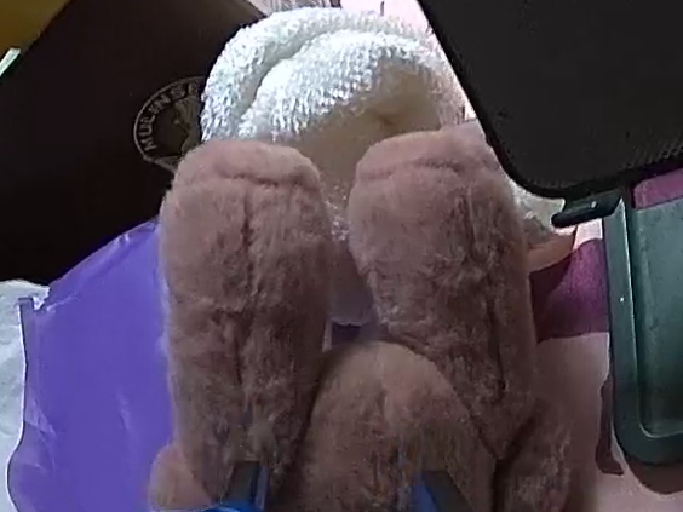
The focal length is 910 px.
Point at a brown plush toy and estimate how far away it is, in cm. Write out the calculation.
Pixel: (437, 387)
Edges: (174, 431), (567, 431)
Apparent span = 567 - 174 = 393 px
Real span: about 9.0 cm
Depth = focal length * real span / apparent span = 910 * 9.0 / 393 = 20.8 cm
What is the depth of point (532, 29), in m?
0.178
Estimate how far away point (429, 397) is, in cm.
18.9
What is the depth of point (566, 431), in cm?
20.8
